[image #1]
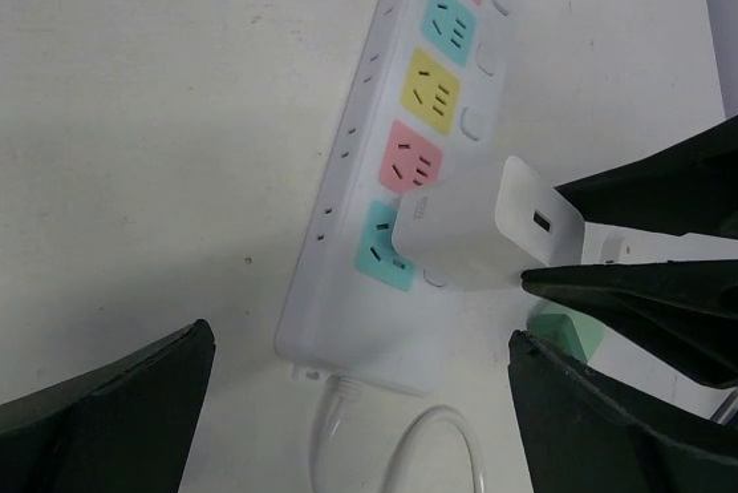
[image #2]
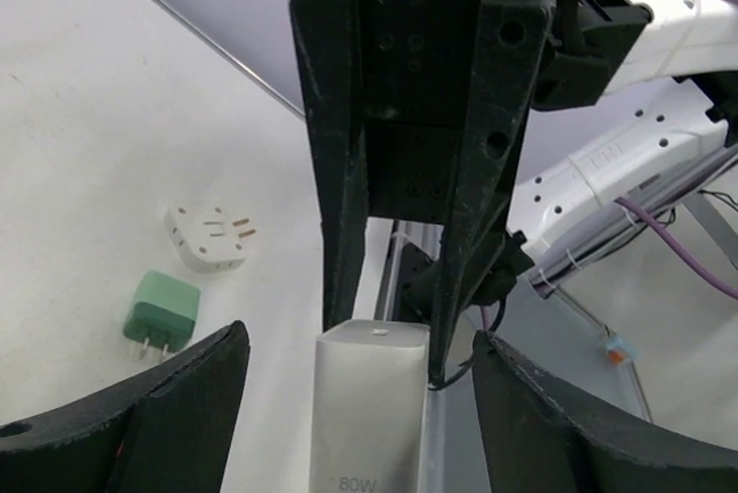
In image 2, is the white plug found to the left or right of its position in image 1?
left

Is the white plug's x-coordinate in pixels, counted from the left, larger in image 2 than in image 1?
no

